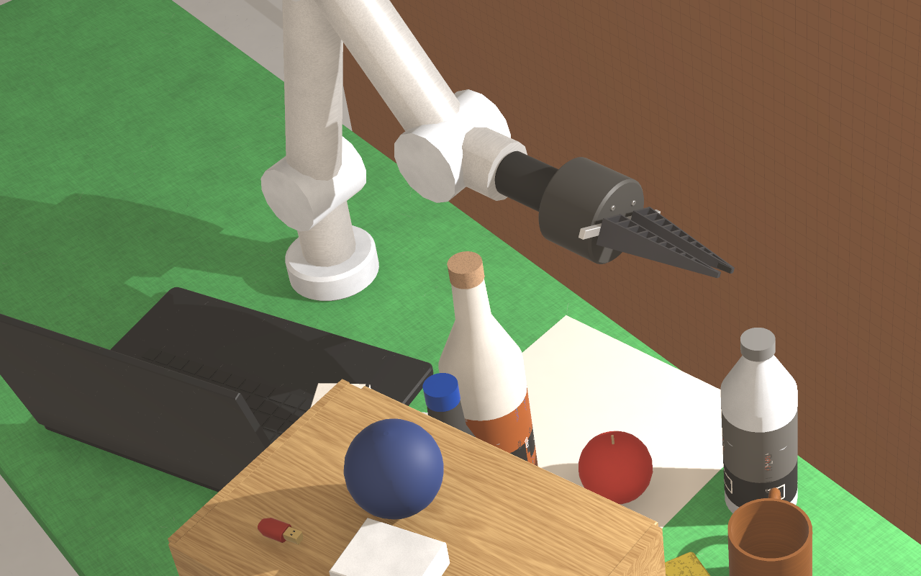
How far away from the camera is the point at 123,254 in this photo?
2040 millimetres

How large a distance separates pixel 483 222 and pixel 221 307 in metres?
0.97

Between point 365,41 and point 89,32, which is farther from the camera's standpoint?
point 89,32

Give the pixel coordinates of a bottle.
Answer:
(759,424)

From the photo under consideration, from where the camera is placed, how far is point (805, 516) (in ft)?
4.88

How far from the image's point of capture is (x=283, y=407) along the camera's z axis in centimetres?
178.2

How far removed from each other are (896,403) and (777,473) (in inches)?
23.93

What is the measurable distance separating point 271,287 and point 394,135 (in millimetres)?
1038

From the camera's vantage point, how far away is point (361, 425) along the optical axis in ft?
4.41

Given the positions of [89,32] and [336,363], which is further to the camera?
[89,32]

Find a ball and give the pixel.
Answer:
(393,469)

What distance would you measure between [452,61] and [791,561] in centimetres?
135.7

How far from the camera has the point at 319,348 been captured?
1847 millimetres

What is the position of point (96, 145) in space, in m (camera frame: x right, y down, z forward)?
(-0.470, -0.183, 2.225)

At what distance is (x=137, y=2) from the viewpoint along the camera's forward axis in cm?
250.0

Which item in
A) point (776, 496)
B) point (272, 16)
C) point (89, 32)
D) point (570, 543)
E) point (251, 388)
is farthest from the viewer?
point (272, 16)

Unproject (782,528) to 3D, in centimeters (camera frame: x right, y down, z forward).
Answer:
(28.4, 21.2, 152.3)

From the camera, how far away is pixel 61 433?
1.81 meters

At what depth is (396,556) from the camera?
1.21 meters
